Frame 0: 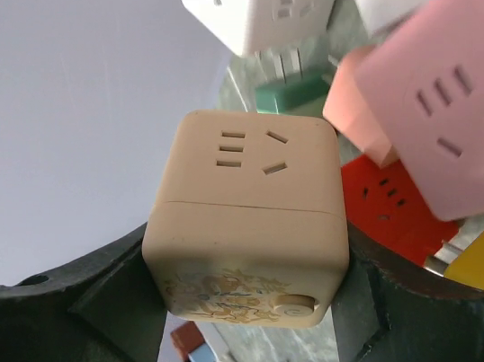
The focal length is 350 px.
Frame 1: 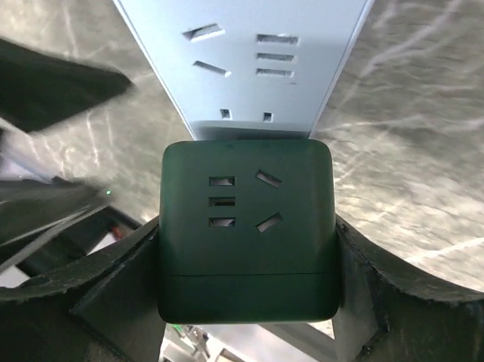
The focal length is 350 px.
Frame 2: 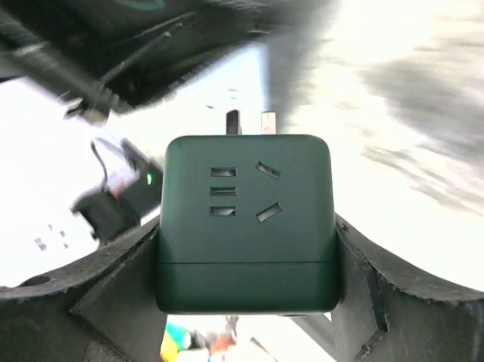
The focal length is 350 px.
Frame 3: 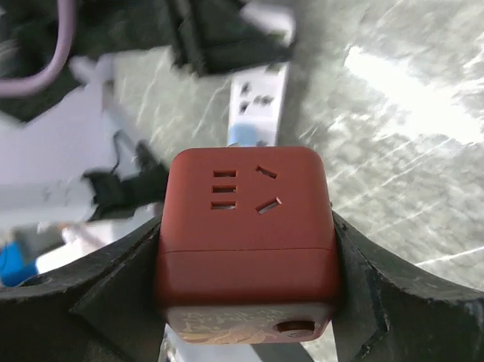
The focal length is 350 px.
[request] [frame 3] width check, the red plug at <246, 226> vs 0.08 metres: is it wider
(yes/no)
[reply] No.
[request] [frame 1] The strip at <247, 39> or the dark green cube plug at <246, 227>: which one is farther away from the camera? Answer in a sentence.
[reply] The dark green cube plug is deeper.
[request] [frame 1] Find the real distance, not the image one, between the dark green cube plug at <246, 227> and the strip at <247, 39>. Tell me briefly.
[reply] approx 0.058 metres
